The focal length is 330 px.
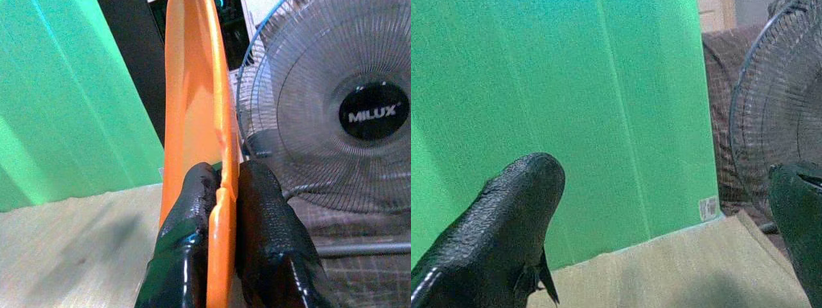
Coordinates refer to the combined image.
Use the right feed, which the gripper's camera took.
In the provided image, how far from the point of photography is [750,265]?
11.45 inches

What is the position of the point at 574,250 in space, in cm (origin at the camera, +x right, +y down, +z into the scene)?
(-4.1, 9.6, 33.5)

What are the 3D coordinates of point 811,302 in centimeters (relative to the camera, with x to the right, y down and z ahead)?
(4.7, 3.6, 7.7)

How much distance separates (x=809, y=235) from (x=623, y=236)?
0.28 meters

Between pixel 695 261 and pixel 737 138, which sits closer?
pixel 695 261

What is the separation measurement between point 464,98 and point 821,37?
45.4 cm

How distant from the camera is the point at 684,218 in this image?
0.35 meters

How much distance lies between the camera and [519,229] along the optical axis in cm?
7.4

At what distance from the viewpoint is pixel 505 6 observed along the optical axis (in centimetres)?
24.5

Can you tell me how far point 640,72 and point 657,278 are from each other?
0.612 feet

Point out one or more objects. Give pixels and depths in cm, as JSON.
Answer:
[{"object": "beige mat", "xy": [675, 285], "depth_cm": 29.0}]

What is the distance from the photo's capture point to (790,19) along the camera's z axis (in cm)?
43.3

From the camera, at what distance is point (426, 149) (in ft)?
0.90

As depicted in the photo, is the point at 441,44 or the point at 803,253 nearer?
the point at 803,253

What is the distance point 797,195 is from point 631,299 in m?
0.24

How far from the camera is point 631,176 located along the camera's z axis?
1.036ft

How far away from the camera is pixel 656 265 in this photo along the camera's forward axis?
31.9cm

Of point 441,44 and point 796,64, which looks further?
point 796,64
